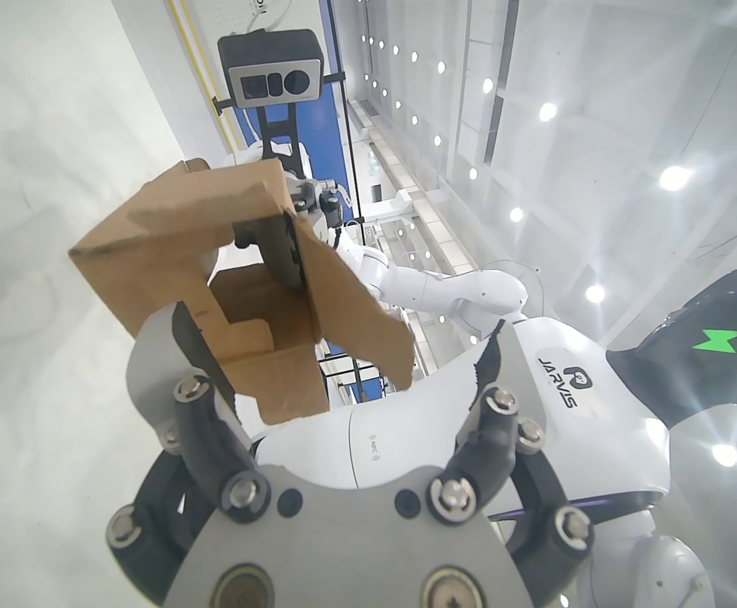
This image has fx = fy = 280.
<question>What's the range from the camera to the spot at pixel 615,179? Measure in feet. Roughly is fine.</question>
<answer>about 10 feet</answer>
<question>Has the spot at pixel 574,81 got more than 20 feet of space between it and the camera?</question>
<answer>nope</answer>
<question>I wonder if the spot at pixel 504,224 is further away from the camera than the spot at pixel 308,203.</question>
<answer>yep</answer>
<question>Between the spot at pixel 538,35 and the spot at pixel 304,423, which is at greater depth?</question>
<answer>the spot at pixel 538,35</answer>
